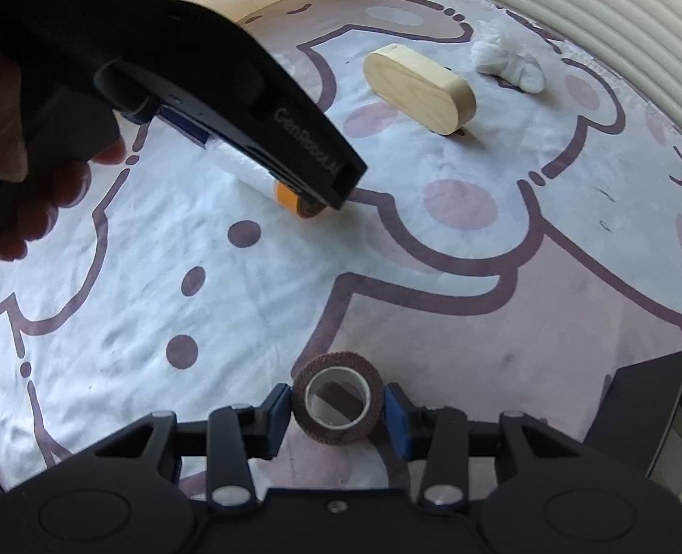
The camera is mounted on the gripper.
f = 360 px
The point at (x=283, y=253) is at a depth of 0.215 meters.
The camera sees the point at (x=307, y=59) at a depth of 0.292 meters.
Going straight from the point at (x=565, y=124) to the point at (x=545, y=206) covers 0.108 meters.
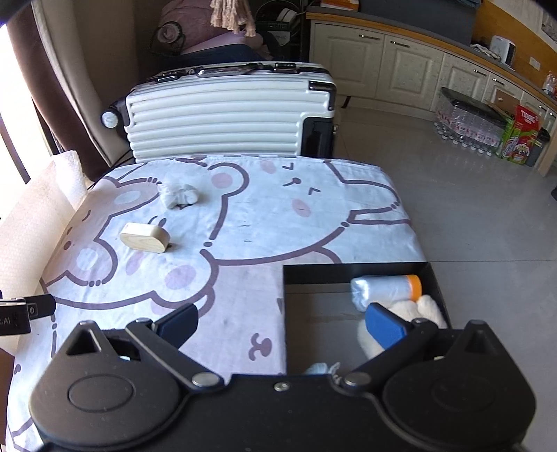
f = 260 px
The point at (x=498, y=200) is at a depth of 0.805 meters.
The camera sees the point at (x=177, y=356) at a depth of 0.063 meters.
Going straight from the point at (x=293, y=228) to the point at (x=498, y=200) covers 0.977 meters.
